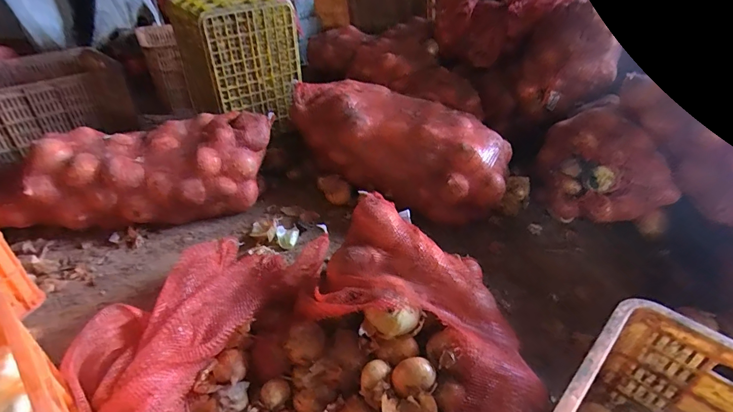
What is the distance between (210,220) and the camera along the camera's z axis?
3.732 feet

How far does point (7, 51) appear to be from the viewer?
1.18m

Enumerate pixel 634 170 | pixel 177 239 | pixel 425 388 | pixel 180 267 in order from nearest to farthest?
1. pixel 425 388
2. pixel 180 267
3. pixel 634 170
4. pixel 177 239

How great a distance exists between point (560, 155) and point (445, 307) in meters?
0.59

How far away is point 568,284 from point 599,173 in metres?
0.28

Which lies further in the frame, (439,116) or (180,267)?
(439,116)

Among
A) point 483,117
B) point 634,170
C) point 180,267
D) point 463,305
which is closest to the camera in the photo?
point 463,305

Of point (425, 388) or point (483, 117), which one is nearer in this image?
point (425, 388)

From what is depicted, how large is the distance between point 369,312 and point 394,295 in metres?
0.05

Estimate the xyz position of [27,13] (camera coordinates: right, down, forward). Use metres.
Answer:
(-0.988, -0.560, 1.147)

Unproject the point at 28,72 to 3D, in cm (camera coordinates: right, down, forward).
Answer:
(-100.5, -39.6, 116.8)

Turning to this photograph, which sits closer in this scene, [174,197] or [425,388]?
[425,388]

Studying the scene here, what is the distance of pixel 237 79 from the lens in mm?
1235

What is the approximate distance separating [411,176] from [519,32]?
604mm

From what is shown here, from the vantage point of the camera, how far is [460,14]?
1.42 meters

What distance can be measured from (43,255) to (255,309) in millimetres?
619

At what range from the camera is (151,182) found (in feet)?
3.42

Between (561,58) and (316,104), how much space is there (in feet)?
2.27

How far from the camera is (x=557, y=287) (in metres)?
0.97

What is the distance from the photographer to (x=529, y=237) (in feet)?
3.52

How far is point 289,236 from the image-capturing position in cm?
108.0

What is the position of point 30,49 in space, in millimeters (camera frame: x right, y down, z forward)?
(-1013, -471, 1187)

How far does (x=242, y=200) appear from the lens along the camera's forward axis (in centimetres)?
113.2
